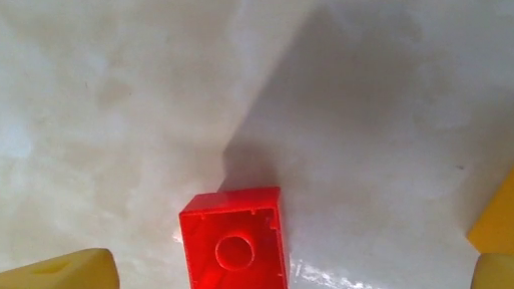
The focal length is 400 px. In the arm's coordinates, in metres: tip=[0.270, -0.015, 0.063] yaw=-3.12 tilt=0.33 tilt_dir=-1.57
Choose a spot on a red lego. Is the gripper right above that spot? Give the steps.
Red lego: at (231, 232)
Going straight down, the gripper lands at: (293, 202)
Gap right in the image: about -0.020 m
Gap up in the image: about -0.004 m
Image right, in the arm's axes = (cos(yaw), sin(yaw)) = (cos(-3.12), sin(-3.12)) = (-1.000, -0.022)
Image up, in the arm's axes = (-sin(yaw), cos(yaw)) = (0.022, -1.000)
Move = gap right * image right + gap up * image up = -0.020 * (-1.000, -0.022) + (-0.004) * (0.022, -1.000) = (0.020, 0.004) m
New position = tip + move = (0.270, -0.015) + (0.020, 0.004) = (0.290, -0.011) m
Length of the move = sqrt(0.020^2 + 0.004^2) = 0.02040 m
Lined up (within 0.02 m)? 0.02040 >= 0.02, so no
